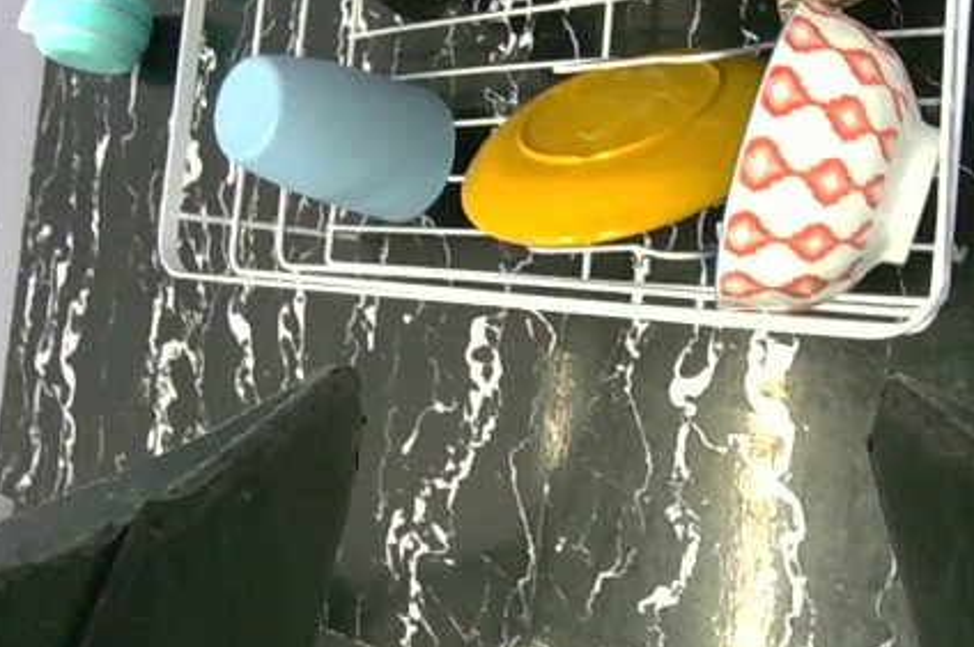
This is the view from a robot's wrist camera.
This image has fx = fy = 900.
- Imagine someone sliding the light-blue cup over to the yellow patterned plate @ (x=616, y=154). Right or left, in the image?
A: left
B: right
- B: right
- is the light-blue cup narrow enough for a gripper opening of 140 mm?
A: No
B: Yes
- B: Yes
